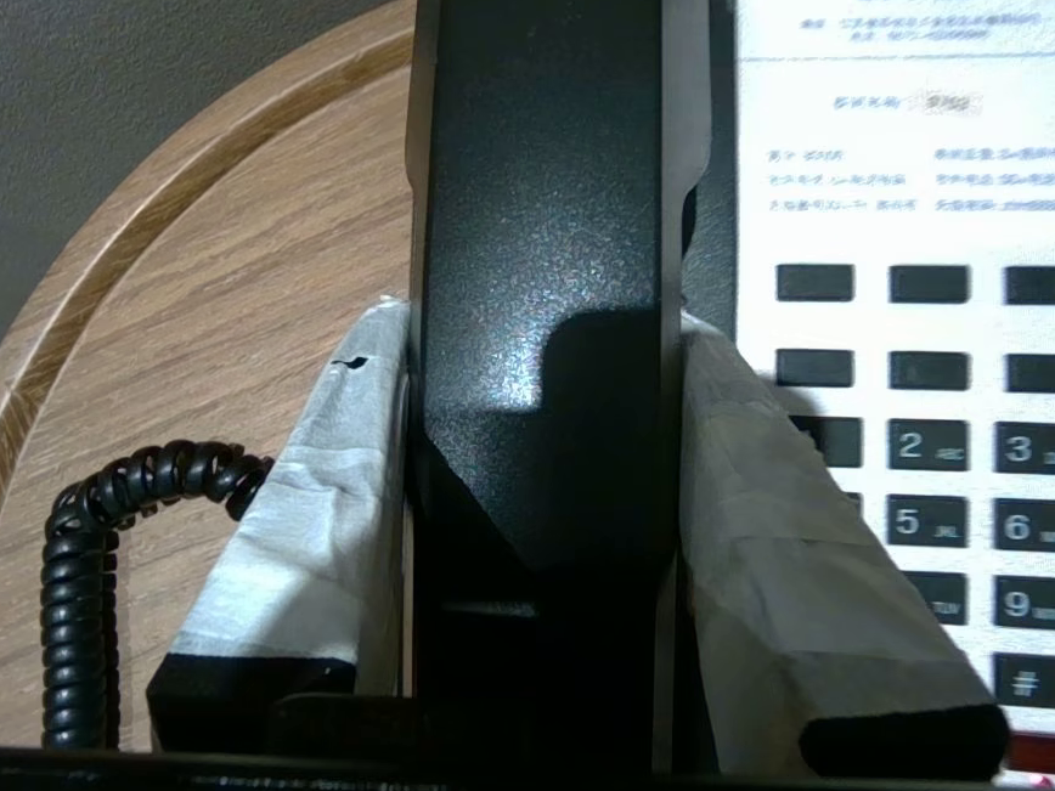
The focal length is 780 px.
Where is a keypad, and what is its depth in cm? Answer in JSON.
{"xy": [925, 439], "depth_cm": 15.6}
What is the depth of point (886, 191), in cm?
15.9
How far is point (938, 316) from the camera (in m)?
0.157
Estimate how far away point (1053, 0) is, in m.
0.159
